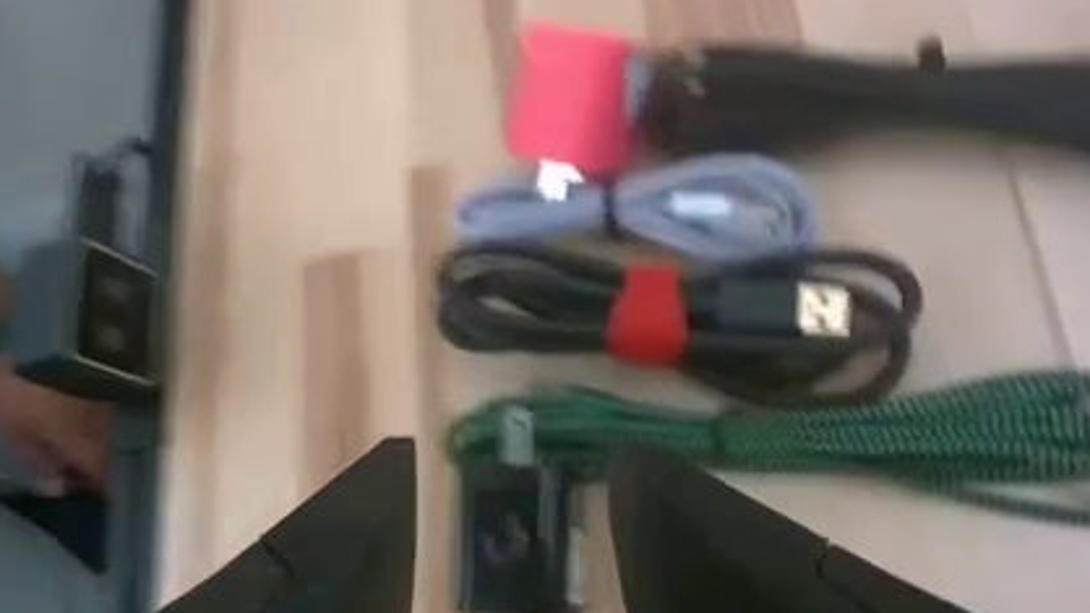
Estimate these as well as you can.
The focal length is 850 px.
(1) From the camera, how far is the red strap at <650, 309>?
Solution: 22.7 cm
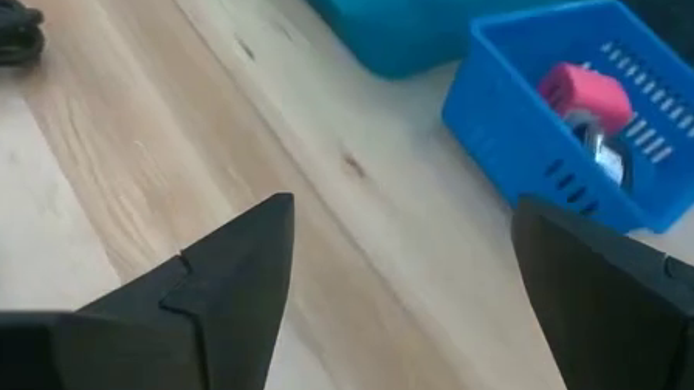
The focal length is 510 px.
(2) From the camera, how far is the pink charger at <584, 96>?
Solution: 27.3 cm
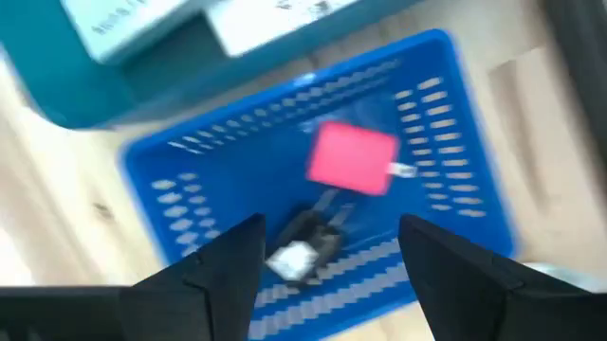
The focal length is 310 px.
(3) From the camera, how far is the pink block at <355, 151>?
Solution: 16.1 cm
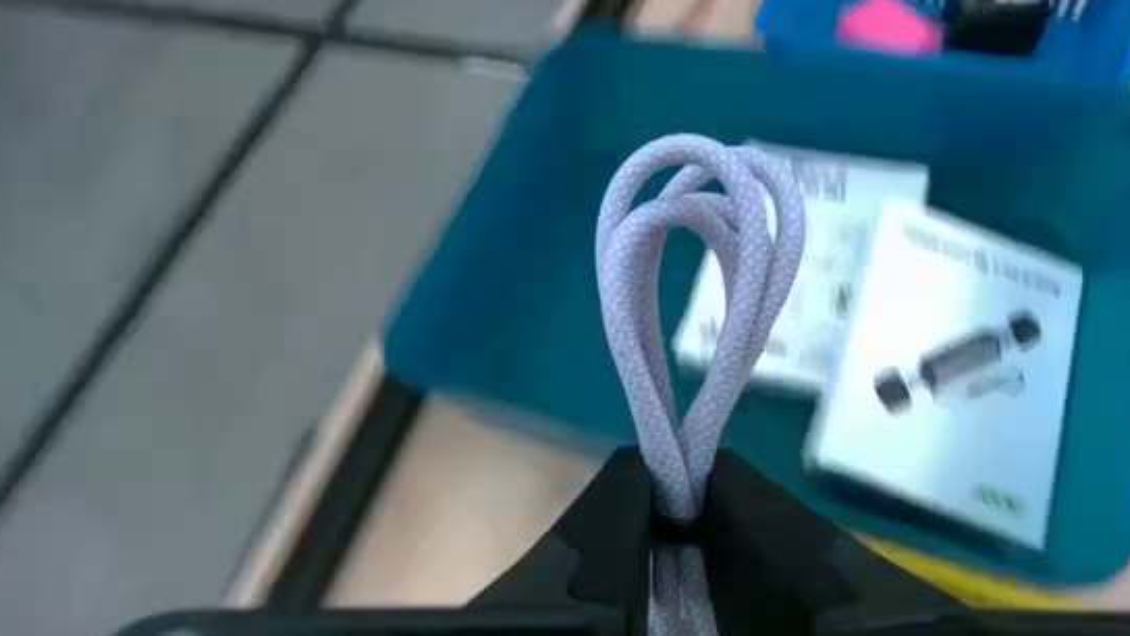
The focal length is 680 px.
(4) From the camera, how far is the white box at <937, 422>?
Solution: 23.9 cm
